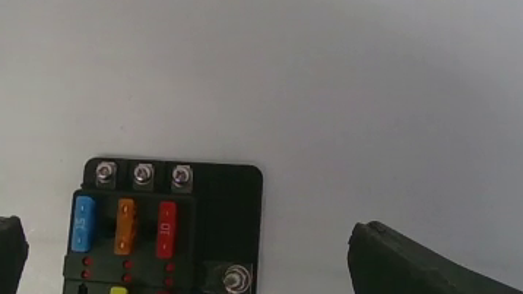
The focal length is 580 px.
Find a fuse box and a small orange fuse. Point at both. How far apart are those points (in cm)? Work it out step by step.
Fuse box: at (165, 233), depth: about 19.3 cm
Small orange fuse: at (126, 224), depth: about 19.6 cm
Gap in the image plane: about 1.4 cm
Depth gap = 19.6 - 19.3 = 0.3 cm
Total distance = sqrt(gap in the image plane^2 + depth gap^2) = sqrt(1.4^2 + 0.3^2) = 1.4 cm
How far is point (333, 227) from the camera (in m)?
0.21
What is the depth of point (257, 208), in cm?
21.4
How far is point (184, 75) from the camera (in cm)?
23.1
